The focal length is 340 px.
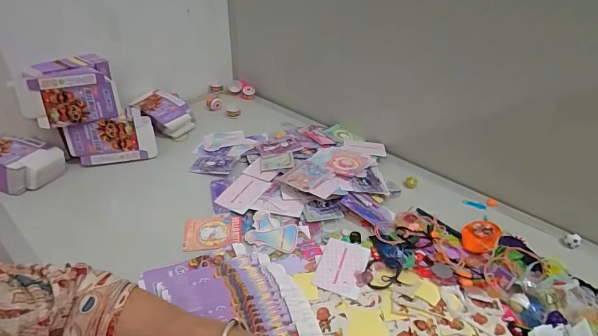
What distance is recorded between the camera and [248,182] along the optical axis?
624 millimetres

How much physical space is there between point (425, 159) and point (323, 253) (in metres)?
0.318

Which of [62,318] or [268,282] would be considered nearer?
[62,318]

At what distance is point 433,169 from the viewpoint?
68.9 centimetres

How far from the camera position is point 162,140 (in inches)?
30.19

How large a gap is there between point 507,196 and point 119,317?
0.655m

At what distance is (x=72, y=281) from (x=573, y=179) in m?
0.740

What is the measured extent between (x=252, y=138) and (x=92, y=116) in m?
0.308

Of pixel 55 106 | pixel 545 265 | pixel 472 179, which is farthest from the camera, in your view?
pixel 472 179

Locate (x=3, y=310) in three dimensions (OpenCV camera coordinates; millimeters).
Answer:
(-200, 96, 234)

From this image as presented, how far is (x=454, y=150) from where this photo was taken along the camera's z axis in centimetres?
64.4

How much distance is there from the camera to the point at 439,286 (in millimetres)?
456

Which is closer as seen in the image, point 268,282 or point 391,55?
point 268,282

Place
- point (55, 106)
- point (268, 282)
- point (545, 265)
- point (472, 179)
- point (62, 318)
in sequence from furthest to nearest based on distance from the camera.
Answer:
1. point (472, 179)
2. point (55, 106)
3. point (545, 265)
4. point (268, 282)
5. point (62, 318)

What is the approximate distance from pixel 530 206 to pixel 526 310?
0.862 feet

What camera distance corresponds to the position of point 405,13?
0.520 meters

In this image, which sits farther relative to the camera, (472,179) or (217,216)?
(472,179)

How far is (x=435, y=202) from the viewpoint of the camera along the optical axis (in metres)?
0.643

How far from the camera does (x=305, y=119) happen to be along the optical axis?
33.80 inches

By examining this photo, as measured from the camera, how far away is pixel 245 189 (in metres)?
0.609

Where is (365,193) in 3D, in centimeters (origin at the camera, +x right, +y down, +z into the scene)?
(11.6, 4.5, 59.8)

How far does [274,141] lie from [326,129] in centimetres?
13.6

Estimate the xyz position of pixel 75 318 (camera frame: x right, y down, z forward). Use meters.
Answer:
(-0.188, 0.127, 0.291)
